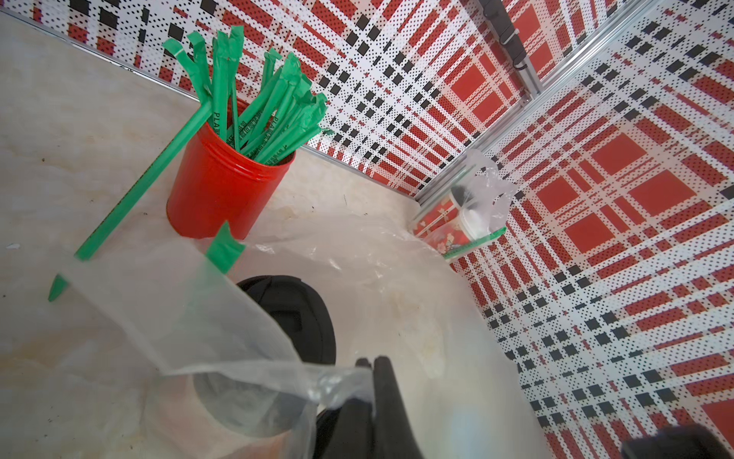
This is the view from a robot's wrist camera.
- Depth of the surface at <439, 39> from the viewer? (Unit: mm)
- 558 mm
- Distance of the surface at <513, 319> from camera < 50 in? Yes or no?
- yes
